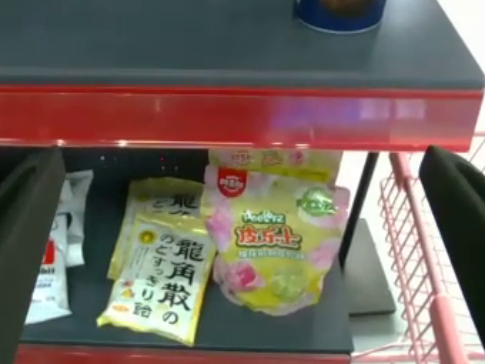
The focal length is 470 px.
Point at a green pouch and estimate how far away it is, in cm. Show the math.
Pixel: (280, 243)
Edge pixels: (211, 236), (336, 252)
Span in the image = √((336 - 211)² + (252 - 236)²) = 126 px
True span ≈ 15.2 cm
Distance from the camera = focal length · true span / span in the image = 470 · 15.2 / 126 = 56.7 cm
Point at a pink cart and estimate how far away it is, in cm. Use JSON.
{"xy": [451, 336], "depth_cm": 39.2}
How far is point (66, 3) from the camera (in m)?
0.38
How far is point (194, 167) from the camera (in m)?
0.78
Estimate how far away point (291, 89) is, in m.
0.29
